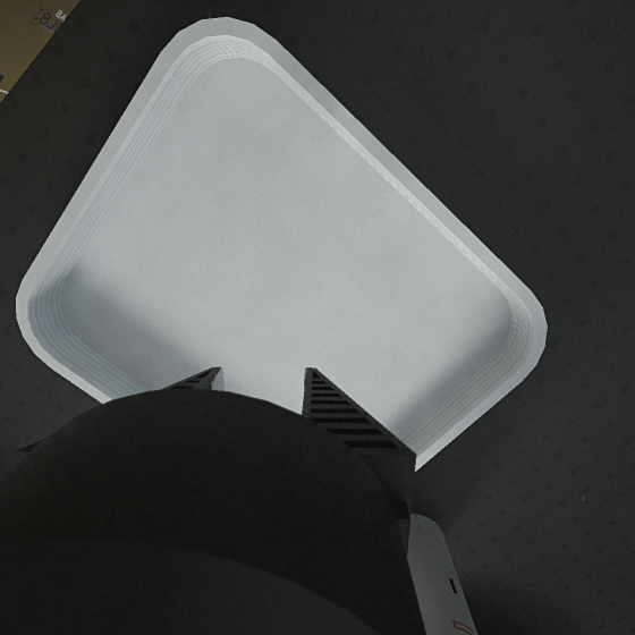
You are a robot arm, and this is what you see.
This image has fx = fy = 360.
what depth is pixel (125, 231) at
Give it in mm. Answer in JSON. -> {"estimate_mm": 209}
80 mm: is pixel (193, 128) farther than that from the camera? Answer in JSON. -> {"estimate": true}
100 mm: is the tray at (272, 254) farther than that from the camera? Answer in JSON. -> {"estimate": true}
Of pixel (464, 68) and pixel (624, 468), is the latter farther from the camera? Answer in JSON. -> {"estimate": true}
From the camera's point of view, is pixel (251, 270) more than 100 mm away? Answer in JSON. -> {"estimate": true}
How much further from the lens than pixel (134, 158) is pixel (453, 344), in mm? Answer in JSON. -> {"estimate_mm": 34}
